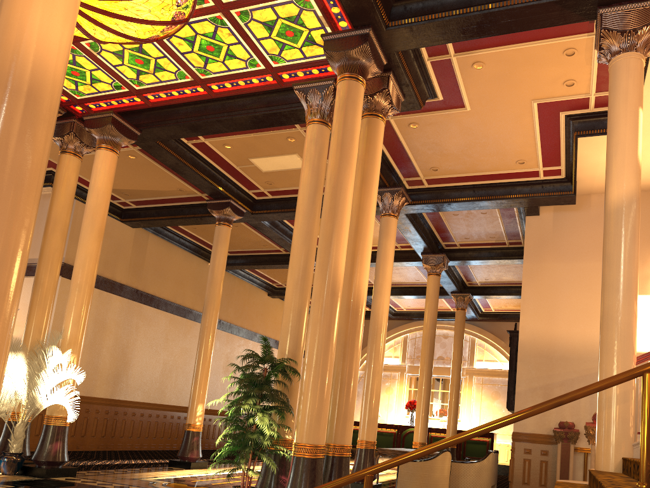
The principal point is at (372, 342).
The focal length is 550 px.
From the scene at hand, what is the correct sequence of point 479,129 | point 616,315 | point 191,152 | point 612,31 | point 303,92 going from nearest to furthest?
1. point 616,315
2. point 612,31
3. point 303,92
4. point 479,129
5. point 191,152

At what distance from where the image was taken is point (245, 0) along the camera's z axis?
22.2ft

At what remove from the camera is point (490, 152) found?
32.4 ft

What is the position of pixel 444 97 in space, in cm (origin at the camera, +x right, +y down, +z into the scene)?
(110, -373, 841)

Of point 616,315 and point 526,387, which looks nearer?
point 616,315

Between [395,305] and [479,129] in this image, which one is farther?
[395,305]

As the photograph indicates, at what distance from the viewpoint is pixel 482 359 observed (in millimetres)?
22667

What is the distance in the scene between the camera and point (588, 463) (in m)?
10.5

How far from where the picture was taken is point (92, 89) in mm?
9002

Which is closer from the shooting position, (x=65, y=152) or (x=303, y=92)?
(x=303, y=92)

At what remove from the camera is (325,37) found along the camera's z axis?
22.4 ft

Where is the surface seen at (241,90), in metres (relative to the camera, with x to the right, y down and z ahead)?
(-2.04, -3.93, 8.62)

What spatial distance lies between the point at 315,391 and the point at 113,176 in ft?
19.4

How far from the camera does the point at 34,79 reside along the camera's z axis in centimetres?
276

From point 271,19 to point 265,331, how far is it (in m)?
15.2

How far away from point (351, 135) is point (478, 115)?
3.07 m

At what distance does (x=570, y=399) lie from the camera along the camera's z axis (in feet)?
11.7

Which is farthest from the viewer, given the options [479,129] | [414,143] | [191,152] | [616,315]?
[191,152]

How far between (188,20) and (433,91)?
3.52 meters

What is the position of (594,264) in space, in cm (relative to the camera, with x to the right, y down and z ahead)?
(455, -158, 1115)

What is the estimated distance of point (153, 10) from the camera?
21.6 feet

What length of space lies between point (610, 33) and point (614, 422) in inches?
165

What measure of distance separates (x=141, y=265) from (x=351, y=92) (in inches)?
411
